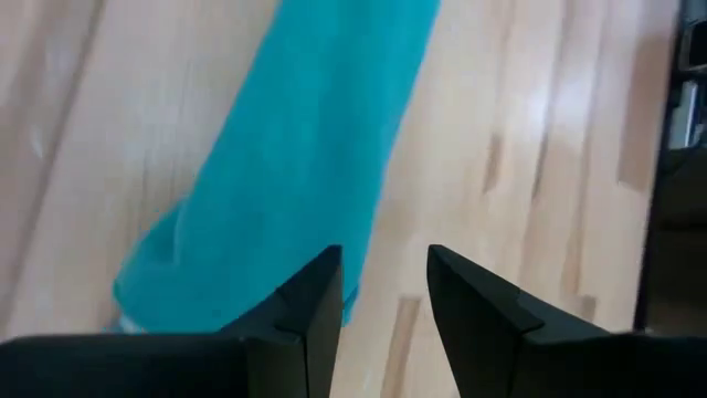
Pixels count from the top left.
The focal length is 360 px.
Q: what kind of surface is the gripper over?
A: a light wooden tabletop
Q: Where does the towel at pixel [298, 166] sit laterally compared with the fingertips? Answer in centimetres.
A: 3.8 centimetres left
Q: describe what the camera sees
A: A blurry view of a teal cloth lying on a light wood surface, with two black gripper fingers at the bottom and something dark along the right edge.
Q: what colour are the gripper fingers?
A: The gripper fingers are black.
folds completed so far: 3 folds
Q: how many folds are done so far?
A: 3 folds
